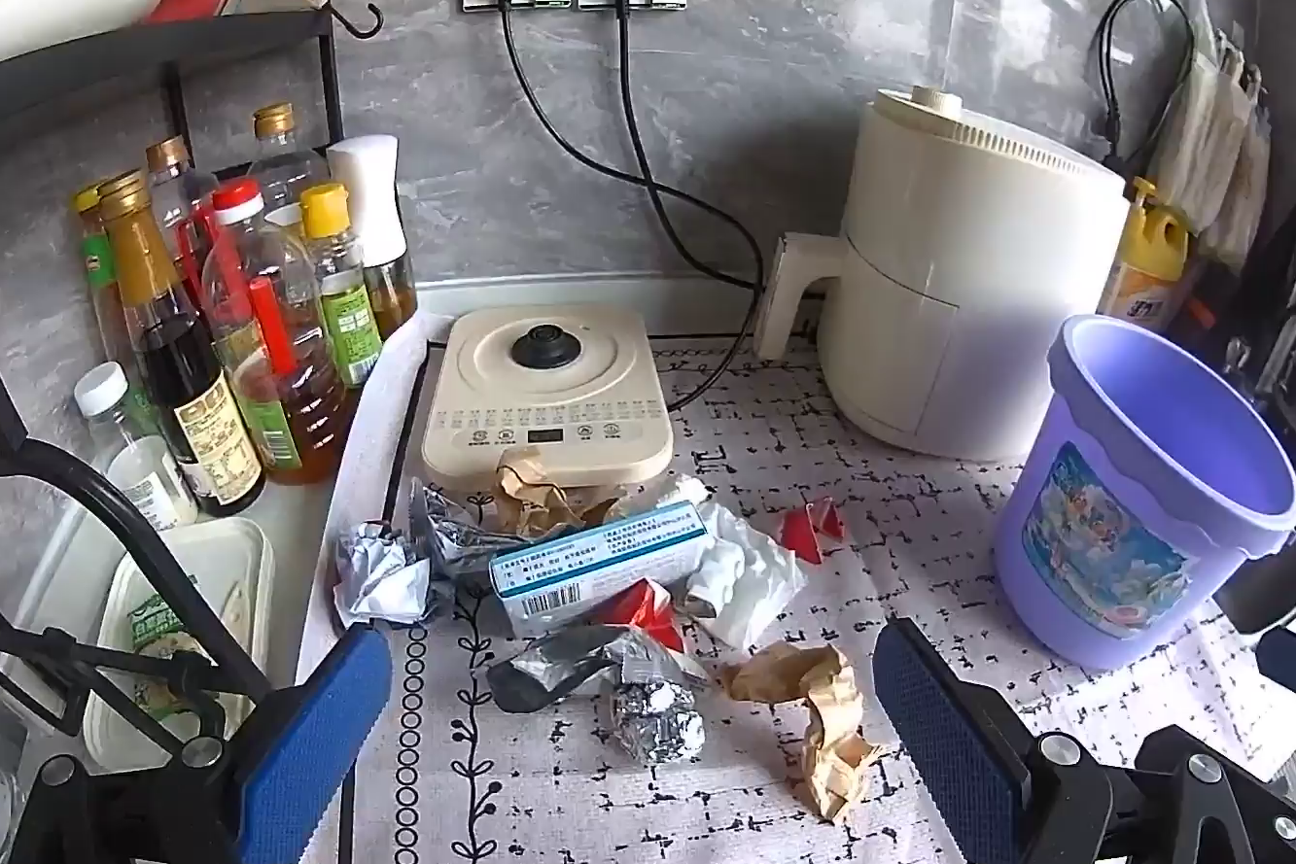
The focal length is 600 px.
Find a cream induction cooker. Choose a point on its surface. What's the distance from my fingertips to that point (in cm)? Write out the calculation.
Where the fingertips would meet: pixel (627, 615), depth ≈ 13.1 cm
Cream induction cooker: pixel (561, 382), depth ≈ 44.8 cm
Forward = object depth - fingertip depth = 44.8 - 13.1 = 31.7 cm
Right of the fingertips ≈ -5.0 cm
Down from the fingertips ≈ -9.3 cm
Distance = sqrt(forward^2 + right^2 + down^2) = sqrt(31.7^2 + (-5.0)^2 + (-9.3)^2) = 33.4 cm
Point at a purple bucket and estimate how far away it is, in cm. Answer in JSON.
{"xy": [1091, 554], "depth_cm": 24.8}
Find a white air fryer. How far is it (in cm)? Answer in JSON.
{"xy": [982, 233], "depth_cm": 31.1}
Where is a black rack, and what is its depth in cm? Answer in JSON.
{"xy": [237, 36], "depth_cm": 21.3}
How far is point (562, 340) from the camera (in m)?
0.469
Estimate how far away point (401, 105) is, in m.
0.411
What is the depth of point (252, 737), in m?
0.069
